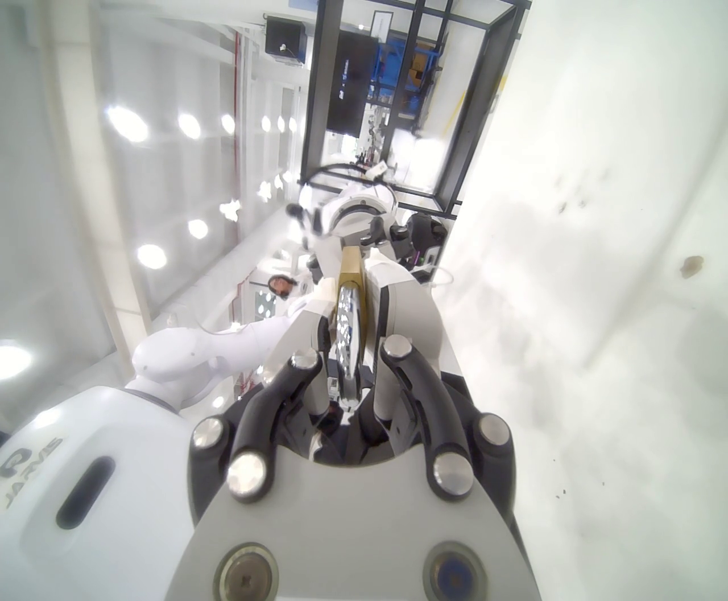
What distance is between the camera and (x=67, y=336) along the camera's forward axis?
297.6 centimetres

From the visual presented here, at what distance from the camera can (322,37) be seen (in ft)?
3.404

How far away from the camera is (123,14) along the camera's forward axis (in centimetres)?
251.8

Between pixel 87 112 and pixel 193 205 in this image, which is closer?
pixel 87 112

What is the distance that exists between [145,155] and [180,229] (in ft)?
3.641

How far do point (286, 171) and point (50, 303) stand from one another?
14.634 feet

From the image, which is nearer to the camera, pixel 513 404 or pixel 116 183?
pixel 513 404

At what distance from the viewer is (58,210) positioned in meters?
2.595

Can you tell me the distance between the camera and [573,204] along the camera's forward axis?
24.2cm

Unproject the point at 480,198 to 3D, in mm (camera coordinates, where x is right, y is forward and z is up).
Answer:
(214, 456, 154)

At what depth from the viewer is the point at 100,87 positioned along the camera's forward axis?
2.481m

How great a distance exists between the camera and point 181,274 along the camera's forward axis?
4309 mm

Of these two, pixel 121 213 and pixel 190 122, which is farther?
pixel 190 122

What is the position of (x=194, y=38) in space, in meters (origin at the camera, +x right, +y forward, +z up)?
(-2.125, 3.393, 3.328)

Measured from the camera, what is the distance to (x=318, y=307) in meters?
0.107

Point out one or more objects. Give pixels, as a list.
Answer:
- padlock (351, 267)

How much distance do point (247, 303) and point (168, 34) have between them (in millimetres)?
4223

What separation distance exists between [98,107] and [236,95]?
255.8 cm
